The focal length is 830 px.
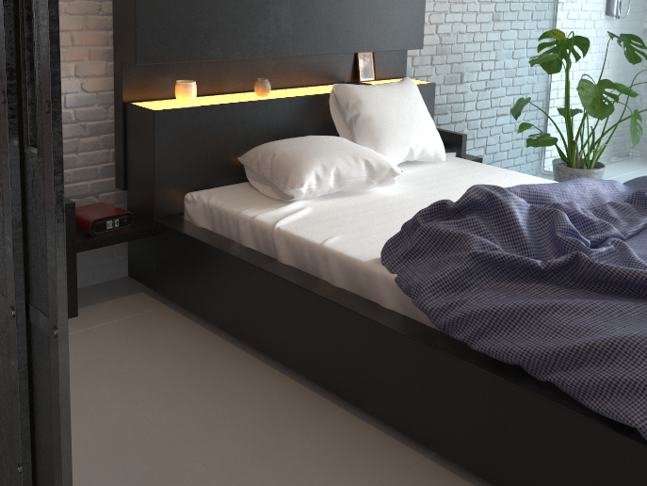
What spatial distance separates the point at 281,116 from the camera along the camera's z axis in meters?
3.64

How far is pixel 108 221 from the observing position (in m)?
3.25

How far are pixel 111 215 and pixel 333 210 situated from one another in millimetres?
851

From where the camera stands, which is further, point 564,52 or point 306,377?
point 564,52

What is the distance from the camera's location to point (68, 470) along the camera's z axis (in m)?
1.61

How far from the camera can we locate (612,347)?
2.01 m

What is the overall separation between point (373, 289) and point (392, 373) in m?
0.28

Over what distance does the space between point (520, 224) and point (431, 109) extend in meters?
1.86

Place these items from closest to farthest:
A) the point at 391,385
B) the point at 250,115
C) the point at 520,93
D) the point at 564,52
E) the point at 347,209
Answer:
the point at 391,385, the point at 347,209, the point at 250,115, the point at 564,52, the point at 520,93

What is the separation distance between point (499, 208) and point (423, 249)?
0.89 ft

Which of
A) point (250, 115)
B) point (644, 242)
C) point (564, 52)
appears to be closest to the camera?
point (644, 242)

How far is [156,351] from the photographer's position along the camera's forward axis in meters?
3.03

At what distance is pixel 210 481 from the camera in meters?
2.33

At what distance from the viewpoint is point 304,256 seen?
2.84 m

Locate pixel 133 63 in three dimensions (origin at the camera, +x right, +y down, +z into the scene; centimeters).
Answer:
(-74, -70, 324)

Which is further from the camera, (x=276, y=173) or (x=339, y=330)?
(x=276, y=173)

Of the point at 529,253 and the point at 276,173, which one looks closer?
the point at 529,253

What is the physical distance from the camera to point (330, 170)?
3.27 metres

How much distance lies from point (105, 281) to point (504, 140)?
2804 mm

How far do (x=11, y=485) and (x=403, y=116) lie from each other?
2.49 metres

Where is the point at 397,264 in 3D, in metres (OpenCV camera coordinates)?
(0.23, 0.06, 2.57)

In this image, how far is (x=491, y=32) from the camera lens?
4.94 meters

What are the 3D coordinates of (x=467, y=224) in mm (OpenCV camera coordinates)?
(443, -55, 2549)
